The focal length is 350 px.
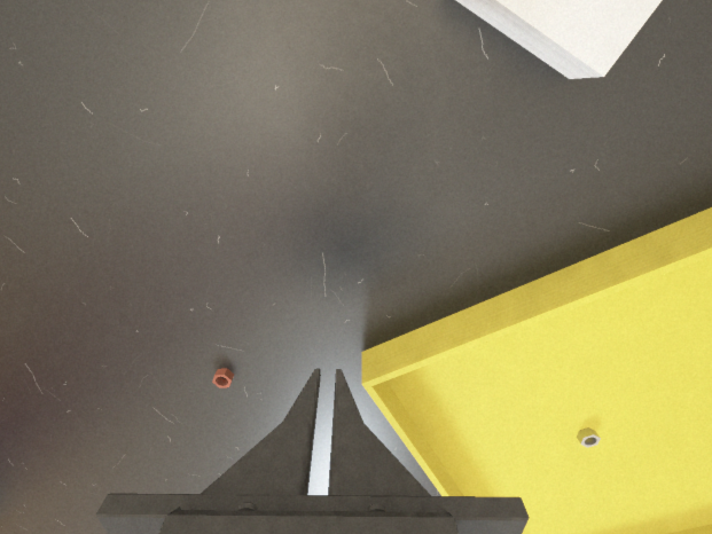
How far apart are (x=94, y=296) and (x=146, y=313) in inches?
1.02

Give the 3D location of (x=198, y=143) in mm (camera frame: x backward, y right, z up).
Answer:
(-141, -64, 50)

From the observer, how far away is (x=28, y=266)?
0.554 ft

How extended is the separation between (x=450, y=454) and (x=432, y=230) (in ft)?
0.489

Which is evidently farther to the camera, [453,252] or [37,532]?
[37,532]

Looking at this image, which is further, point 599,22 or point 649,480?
point 649,480

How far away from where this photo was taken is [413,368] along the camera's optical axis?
0.162 metres

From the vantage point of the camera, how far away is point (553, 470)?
223 mm

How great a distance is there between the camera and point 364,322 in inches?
7.05

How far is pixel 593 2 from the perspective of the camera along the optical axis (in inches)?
3.99

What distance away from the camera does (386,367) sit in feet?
0.551

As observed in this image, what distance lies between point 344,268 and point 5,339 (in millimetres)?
193

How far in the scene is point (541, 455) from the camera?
217mm

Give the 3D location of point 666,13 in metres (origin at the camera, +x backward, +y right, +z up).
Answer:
(-0.119, 0.106, 0.087)

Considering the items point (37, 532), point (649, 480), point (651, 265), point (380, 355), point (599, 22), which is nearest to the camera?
point (599, 22)

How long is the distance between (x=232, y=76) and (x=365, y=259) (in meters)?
0.091

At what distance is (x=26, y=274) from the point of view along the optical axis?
0.171m

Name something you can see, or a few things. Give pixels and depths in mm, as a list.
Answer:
- tray (571, 384): 191 mm
- nut (221, 381): 197 mm
